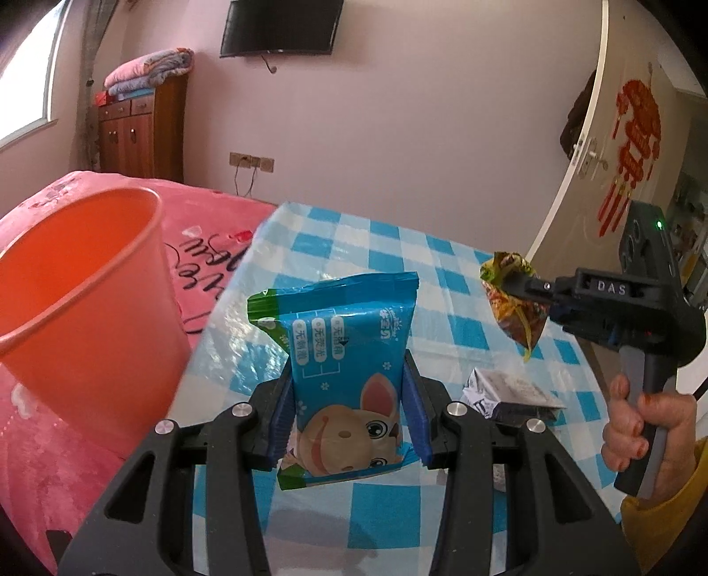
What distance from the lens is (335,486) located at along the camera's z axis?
0.162 m

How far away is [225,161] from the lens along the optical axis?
1559 mm

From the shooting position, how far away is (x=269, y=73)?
1.152 metres

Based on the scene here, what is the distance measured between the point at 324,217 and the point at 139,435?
0.430 metres

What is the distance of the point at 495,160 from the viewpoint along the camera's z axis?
46.56 inches

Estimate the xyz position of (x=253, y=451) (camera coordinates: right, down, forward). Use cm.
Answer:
(-2.6, 4.4, 6.1)

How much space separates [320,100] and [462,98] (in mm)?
757

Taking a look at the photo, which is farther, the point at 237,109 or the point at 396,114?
the point at 237,109

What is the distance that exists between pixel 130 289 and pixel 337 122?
1471 mm

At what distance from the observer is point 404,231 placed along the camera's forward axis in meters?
0.511

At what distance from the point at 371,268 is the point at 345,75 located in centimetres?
130.8

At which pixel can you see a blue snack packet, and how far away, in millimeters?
(345, 355), 98 millimeters

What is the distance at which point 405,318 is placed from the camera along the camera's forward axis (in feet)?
0.342

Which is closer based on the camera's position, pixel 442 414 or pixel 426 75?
pixel 442 414

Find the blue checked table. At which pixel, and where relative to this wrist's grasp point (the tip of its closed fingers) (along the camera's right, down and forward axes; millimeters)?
(367,239), offset (30, -117, 319)

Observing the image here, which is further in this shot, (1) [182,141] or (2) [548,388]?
(1) [182,141]

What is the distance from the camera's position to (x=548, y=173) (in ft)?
3.661

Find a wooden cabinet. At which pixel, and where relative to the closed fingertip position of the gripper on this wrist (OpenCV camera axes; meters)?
(142, 133), offset (-1.415, -1.093, 1.071)

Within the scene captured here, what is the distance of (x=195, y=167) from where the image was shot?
5.318 feet

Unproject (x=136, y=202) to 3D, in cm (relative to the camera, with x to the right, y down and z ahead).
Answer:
(-20.6, -8.4, 19.0)

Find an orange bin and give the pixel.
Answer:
(75, 301)

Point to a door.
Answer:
[620, 146]

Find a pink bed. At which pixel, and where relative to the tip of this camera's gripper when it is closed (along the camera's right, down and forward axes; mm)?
(213, 239), offset (-305, -145, 412)
